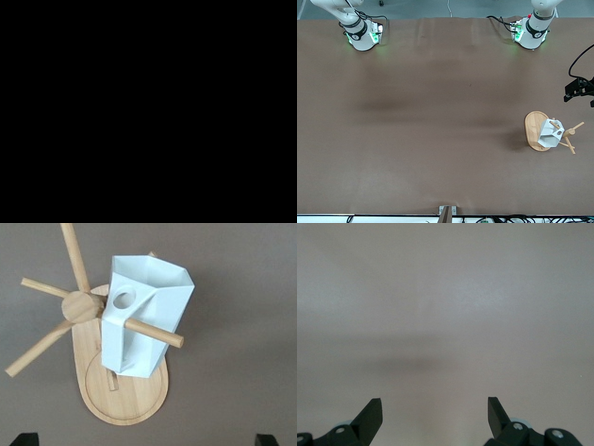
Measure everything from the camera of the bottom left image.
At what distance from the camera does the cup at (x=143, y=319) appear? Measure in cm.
approximately 32.2 cm
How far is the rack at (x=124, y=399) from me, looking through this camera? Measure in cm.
approximately 57.7 cm
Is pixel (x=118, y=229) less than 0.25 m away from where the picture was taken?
no
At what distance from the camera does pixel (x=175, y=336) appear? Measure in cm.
approximately 29.4 cm
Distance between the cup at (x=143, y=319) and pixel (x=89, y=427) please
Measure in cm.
approximately 32.3 cm
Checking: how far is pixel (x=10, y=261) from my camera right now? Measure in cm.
approximately 56.5 cm
